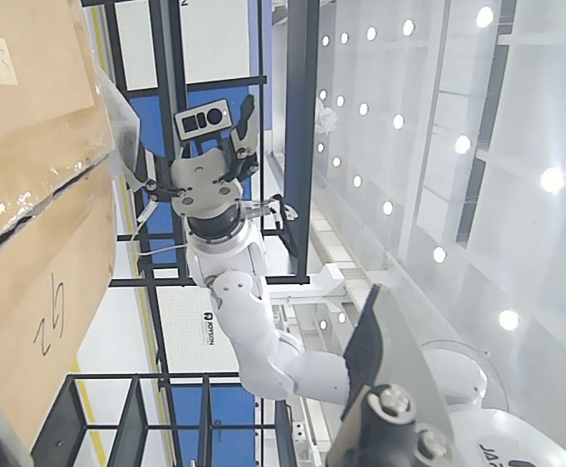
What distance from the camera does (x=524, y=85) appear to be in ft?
14.598

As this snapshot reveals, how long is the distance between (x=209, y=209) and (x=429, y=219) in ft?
17.844

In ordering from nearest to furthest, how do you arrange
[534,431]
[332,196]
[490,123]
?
[534,431] < [490,123] < [332,196]

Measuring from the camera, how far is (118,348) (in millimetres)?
2686

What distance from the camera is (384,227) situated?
6.136 m

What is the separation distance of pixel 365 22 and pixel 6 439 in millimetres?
6546

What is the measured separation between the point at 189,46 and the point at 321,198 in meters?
4.293

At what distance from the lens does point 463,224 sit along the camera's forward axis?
17.306 feet

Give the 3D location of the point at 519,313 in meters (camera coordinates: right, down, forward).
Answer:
(2.449, 0.856, 4.762)

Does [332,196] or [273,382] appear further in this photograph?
[332,196]

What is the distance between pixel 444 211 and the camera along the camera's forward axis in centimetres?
531.2

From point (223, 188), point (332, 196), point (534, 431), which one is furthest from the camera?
point (332, 196)

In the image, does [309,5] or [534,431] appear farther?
[309,5]

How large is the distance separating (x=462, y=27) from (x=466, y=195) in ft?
5.798

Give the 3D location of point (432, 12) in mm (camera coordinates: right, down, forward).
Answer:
(1593, -2393, 4977)

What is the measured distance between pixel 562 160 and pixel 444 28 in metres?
1.866

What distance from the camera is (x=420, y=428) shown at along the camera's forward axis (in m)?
0.088

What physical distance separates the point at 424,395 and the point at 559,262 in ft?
16.492

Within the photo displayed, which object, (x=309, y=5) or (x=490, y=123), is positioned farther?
(x=490, y=123)

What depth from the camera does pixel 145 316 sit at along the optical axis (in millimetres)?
3377

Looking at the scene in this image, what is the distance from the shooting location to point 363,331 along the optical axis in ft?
0.371

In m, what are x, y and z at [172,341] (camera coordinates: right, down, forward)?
(-1.016, 1.015, 3.598)

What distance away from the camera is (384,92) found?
578.2 cm
